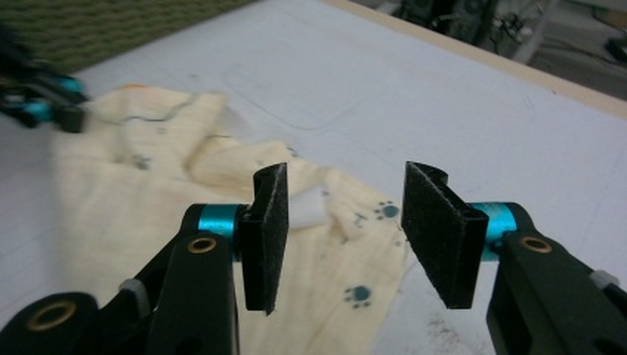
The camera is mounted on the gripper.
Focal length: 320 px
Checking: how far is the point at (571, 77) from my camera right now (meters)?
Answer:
around 1.493 meters
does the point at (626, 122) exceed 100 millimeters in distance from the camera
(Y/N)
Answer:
Y
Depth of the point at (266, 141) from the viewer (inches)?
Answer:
around 11.0 inches
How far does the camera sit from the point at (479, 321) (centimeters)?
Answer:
around 18.3 centimeters
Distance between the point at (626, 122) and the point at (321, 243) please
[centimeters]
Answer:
around 31.4 centimeters
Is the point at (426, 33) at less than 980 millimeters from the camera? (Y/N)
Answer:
Y
